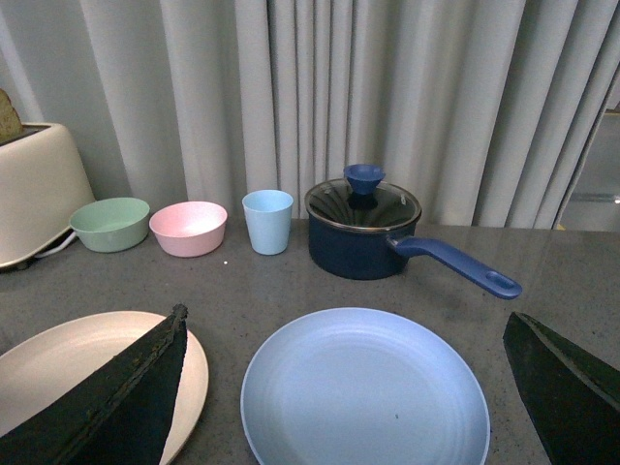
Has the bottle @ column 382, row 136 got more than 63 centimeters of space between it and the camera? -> not in view
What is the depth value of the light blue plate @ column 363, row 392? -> about 38.3 centimeters
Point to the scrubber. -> not visible
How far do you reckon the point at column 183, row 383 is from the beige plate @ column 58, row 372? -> about 13.4 centimeters
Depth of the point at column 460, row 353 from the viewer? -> about 43.6 centimeters
